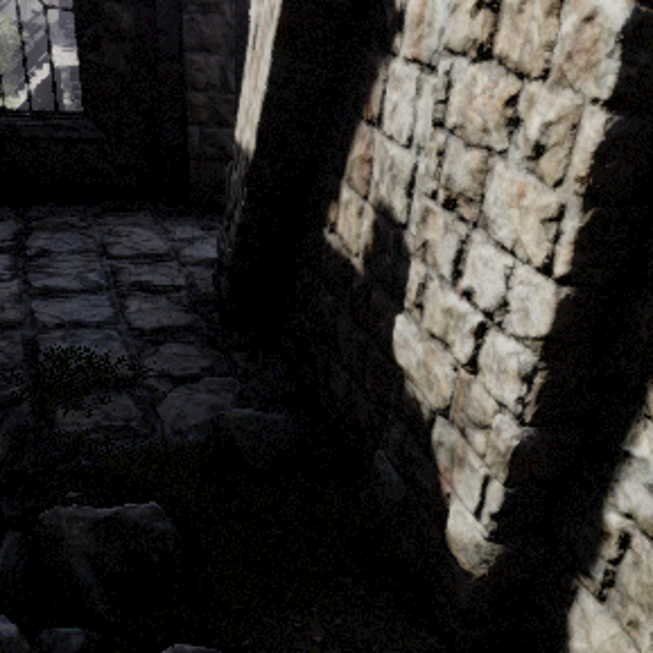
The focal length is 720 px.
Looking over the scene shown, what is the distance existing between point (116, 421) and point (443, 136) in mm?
4150

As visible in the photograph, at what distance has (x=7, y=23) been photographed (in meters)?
43.8

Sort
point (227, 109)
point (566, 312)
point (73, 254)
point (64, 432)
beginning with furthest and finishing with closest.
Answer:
1. point (227, 109)
2. point (73, 254)
3. point (64, 432)
4. point (566, 312)

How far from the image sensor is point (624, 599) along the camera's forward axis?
303 centimetres

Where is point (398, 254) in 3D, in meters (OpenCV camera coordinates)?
(0.50, -0.44, 5.05)

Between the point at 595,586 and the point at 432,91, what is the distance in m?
2.94

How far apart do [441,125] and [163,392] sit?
4191 millimetres

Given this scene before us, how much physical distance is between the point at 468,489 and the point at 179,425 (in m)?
3.59

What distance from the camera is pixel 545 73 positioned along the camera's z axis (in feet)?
9.74

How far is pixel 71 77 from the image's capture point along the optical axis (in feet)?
83.7

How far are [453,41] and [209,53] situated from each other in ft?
27.9

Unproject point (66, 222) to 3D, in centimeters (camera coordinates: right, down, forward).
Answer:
(-372, -137, 1116)

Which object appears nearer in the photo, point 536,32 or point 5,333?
point 536,32

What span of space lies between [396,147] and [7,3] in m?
48.6

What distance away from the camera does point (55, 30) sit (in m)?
33.8

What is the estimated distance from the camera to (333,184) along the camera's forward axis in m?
6.09

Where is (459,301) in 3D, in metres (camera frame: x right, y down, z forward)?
(0.67, -0.10, 3.65)

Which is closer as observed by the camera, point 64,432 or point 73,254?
point 64,432

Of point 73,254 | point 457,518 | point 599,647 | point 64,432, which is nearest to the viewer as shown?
point 599,647

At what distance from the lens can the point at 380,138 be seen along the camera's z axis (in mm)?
5216

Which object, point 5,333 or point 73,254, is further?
point 73,254

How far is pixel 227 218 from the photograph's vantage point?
7.93 m

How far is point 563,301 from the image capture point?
294cm
